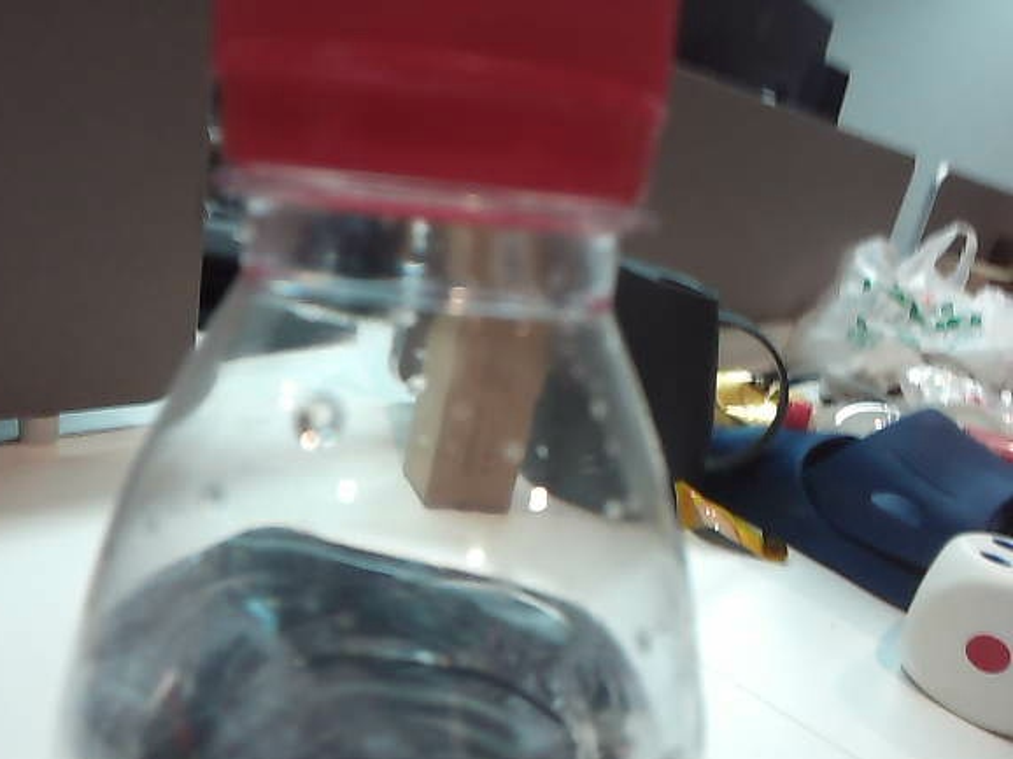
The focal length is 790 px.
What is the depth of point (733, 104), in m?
0.895
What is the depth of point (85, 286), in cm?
49.8
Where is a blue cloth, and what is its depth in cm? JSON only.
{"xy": [871, 507], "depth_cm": 53.0}
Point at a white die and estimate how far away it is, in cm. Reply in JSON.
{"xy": [973, 631], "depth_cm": 41.4}
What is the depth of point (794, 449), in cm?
59.0
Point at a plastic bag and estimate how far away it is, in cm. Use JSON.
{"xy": [908, 314], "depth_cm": 108.0}
